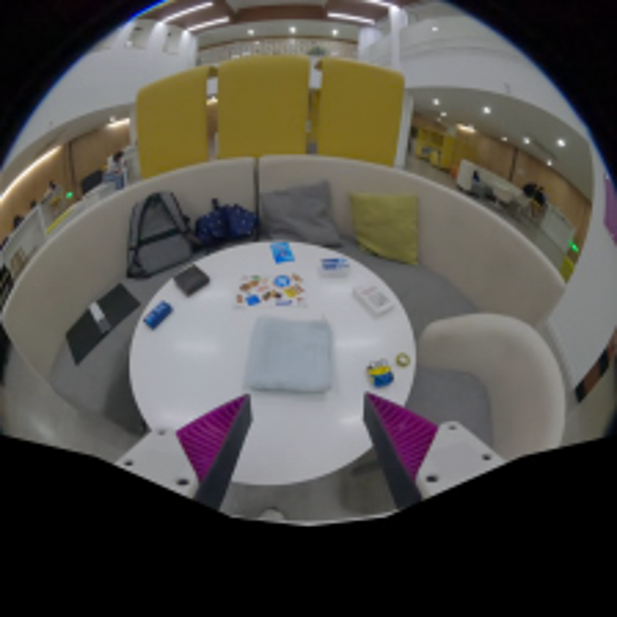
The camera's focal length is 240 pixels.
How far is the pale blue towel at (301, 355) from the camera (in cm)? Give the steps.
True size ≈ 19.1 cm
Edge pixels: (250, 353), (330, 357)
Size in pixels = √((330 − 250)² + (357 − 353)²) = 80 px
Distance = focal length × true size / size in pixels = 240 × 19.1 / 80 = 57.3 cm
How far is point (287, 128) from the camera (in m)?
1.172
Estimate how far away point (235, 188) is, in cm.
131.7
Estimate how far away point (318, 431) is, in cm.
45.2
